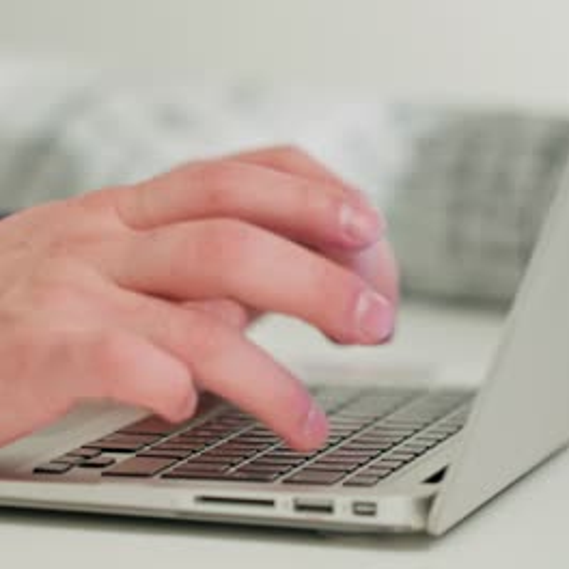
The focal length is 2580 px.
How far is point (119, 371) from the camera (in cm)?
80.0
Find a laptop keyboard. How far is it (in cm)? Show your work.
Position in the image: (268, 458)
Edge pixels: (35, 470), (462, 423)
Apparent size = √((462 − 35)² + (470 − 423)²) = 430 px
Physical size ≈ 14.3 cm
Distance from the camera = focal length × physical size / apparent size = 2580 × 14.3 / 430 = 85.8 cm
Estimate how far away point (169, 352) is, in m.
0.812
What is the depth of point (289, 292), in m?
0.814
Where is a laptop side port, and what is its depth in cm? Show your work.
Position in the image: (236, 501)
Edge pixels: (197, 498), (274, 503)
Apparent size = √((274 − 197)² + (503 − 498)²) = 77 px
Physical size ≈ 2.4 cm
Distance from the camera = focal length × physical size / apparent size = 2580 × 2.4 / 77 = 80.4 cm
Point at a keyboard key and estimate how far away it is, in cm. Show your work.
Position in the image: (139, 466)
Edge pixels: (102, 473), (175, 462)
Apparent size = √((175 − 102)² + (473 − 462)²) = 74 px
Physical size ≈ 2.4 cm
Distance from the camera = focal length × physical size / apparent size = 2580 × 2.4 / 74 = 83.7 cm
